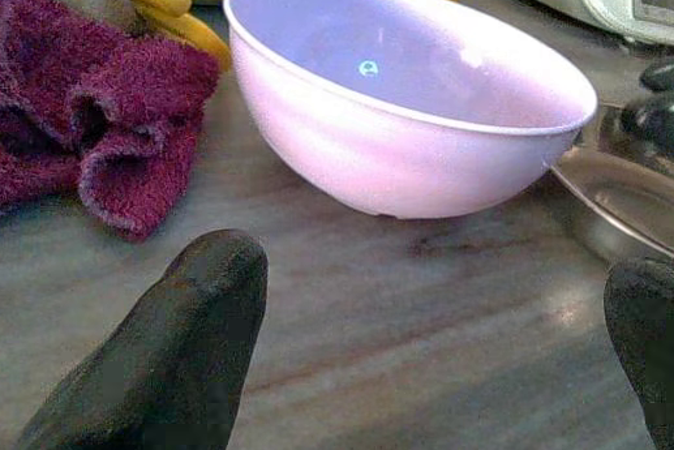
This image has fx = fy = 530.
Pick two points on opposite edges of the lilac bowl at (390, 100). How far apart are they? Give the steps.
Physical span ≈ 10.9 cm
Opposite edges: (233, 51), (561, 155)
Apparent span = √((561 − 233)² + (155 − 51)²) = 344 px
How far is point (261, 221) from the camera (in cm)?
18.8
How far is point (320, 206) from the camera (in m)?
0.203
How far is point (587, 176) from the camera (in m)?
0.267
